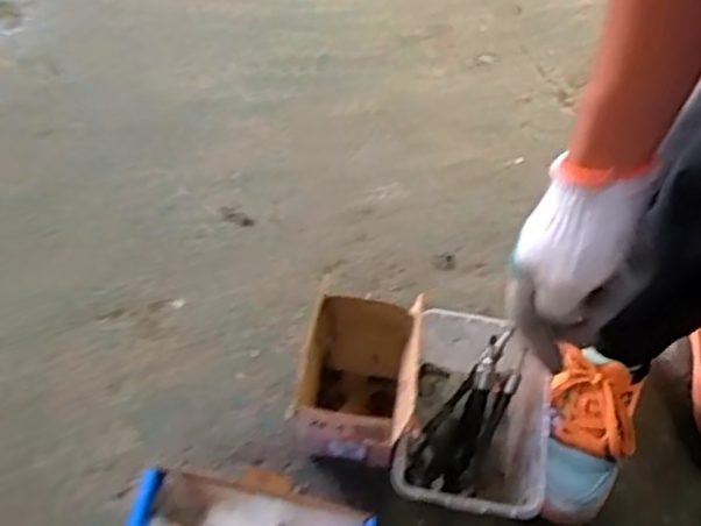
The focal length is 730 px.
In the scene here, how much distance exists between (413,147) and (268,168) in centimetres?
20.5

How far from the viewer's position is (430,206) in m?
0.990

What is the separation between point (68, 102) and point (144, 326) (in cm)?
36.8

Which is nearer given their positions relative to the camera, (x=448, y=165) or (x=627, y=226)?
(x=627, y=226)

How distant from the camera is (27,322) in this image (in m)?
0.913

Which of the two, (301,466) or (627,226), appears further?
(301,466)

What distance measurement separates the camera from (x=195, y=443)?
0.846 meters

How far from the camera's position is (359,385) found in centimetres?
87.8

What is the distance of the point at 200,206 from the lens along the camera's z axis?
990mm

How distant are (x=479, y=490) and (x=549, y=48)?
66.8cm

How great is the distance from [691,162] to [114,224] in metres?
0.713

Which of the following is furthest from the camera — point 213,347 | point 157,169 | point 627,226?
point 157,169

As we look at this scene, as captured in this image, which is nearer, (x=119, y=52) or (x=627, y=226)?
(x=627, y=226)

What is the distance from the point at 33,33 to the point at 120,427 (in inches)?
24.68

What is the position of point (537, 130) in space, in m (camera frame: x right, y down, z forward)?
(0.266, -0.188, 1.042)

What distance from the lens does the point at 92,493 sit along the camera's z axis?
0.823 metres

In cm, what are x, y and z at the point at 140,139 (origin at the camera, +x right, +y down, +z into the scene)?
(-29.3, -17.3, 101.7)

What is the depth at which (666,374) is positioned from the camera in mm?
905

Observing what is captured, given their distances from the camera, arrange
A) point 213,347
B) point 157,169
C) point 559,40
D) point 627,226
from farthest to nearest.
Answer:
point 559,40 > point 157,169 > point 213,347 > point 627,226

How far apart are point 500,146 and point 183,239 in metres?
0.457

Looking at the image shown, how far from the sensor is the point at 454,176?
3.293ft

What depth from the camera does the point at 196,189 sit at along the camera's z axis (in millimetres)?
998

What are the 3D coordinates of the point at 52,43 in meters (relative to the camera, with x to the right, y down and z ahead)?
(-0.446, -0.329, 1.096)
